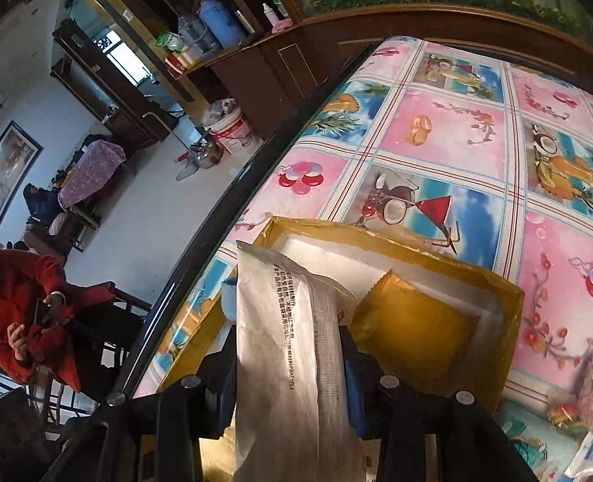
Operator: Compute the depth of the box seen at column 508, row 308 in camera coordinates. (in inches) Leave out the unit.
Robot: 4.1
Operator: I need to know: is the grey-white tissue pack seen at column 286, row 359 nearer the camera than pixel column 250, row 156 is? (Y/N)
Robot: Y
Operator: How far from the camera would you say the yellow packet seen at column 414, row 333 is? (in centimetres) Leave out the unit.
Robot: 13.6
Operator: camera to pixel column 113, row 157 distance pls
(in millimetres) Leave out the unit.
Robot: 2605
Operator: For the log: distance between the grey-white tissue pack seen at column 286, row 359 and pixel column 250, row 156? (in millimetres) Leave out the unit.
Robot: 1791
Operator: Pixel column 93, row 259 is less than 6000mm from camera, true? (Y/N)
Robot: Y
